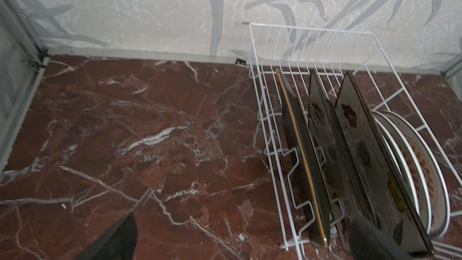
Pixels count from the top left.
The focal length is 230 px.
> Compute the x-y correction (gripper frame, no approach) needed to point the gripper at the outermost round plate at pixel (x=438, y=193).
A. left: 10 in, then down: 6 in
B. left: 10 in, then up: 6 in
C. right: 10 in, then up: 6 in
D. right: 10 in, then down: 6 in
D
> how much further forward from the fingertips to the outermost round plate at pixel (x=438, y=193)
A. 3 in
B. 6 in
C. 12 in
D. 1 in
B
